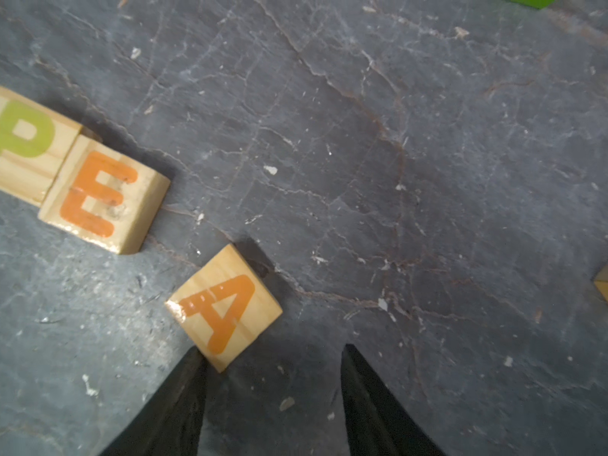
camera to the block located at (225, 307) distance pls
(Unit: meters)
0.087 m
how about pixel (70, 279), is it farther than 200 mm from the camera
No
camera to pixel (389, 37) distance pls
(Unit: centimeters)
12.2 cm
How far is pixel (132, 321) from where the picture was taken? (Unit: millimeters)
92 mm
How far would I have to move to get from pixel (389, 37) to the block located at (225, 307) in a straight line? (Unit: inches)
5.2 in
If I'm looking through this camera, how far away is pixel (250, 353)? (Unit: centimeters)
10.2 cm
